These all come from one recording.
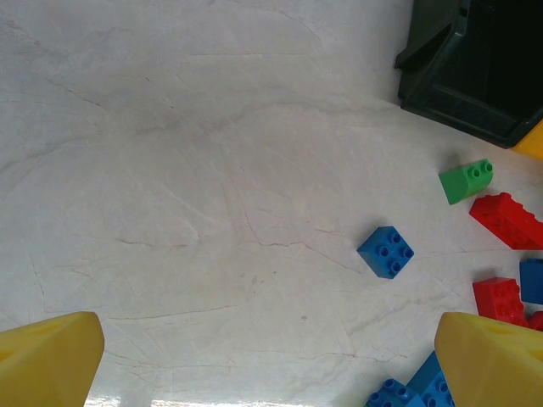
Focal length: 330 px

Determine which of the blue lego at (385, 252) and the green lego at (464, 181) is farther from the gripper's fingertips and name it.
green lego
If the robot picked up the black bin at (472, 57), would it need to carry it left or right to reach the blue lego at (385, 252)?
left
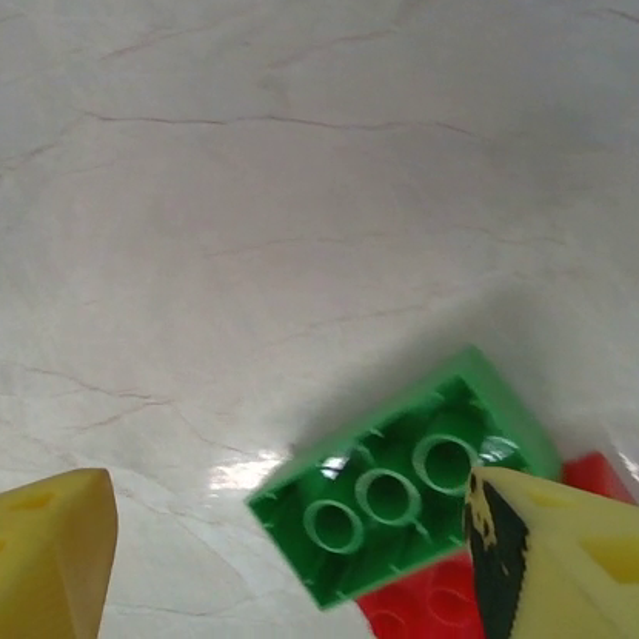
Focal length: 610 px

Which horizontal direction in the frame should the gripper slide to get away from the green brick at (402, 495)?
left
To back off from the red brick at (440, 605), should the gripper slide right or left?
left
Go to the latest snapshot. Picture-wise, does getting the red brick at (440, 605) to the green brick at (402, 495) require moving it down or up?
up
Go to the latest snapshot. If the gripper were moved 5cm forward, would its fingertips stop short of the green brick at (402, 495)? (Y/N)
N
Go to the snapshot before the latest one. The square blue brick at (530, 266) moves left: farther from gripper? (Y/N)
N
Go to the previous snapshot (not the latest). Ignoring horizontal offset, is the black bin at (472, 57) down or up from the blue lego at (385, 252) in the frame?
up
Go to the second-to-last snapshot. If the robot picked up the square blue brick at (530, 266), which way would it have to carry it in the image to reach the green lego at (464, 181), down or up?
up
